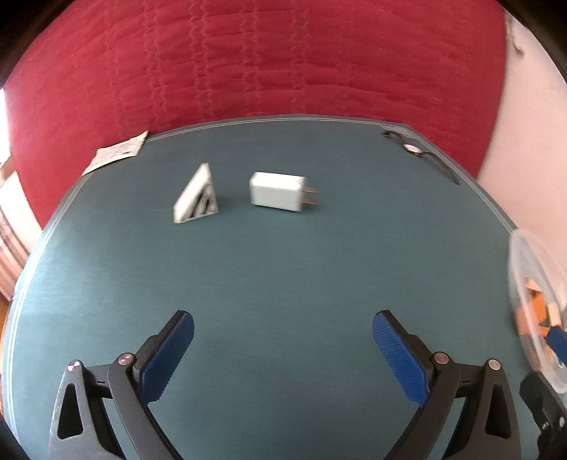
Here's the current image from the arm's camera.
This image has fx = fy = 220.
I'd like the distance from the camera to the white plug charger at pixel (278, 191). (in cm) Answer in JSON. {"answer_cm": 18.2}
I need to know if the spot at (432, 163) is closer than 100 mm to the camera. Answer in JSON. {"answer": false}
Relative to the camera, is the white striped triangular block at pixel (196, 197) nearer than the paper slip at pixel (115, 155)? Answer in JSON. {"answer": true}
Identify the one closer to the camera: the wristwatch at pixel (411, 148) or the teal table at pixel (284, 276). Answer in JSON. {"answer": "teal table"}
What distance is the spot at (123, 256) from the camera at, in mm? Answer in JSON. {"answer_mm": 164}
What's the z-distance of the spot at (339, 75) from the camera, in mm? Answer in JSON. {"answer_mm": 351}
